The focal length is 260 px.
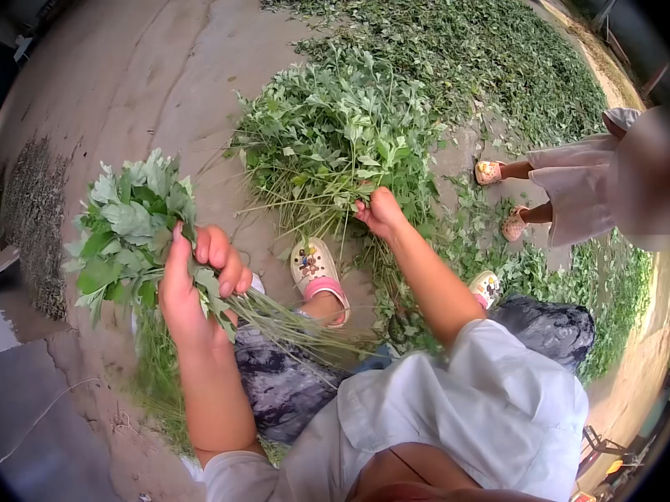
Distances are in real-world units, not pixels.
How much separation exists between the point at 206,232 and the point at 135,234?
0.189ft

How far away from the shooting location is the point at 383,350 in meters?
0.70

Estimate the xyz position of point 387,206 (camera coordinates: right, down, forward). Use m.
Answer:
(0.088, -0.073, 0.415)

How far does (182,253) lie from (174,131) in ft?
2.73

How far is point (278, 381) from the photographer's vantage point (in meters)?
0.31

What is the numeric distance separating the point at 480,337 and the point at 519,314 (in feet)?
1.00

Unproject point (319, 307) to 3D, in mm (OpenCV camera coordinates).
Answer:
(-37, 140, 622)

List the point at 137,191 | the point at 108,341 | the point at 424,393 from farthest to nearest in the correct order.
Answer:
the point at 108,341 > the point at 424,393 > the point at 137,191

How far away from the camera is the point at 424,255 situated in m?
0.39

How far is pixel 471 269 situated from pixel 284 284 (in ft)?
1.88

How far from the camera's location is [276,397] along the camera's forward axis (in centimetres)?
29.9

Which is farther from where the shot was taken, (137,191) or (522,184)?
(522,184)

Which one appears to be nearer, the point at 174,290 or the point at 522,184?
the point at 174,290

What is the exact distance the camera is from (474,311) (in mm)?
335

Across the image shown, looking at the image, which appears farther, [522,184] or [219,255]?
[522,184]

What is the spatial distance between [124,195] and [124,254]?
4.3cm

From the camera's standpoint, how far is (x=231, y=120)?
707 mm

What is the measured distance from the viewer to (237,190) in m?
0.71

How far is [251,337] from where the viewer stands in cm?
34.7

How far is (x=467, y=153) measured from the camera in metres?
0.73

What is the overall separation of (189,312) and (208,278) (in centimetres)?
3.1

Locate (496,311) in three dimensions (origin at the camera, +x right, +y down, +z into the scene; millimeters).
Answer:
(386, 146, 514)

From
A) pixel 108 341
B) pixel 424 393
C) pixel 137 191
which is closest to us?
pixel 137 191
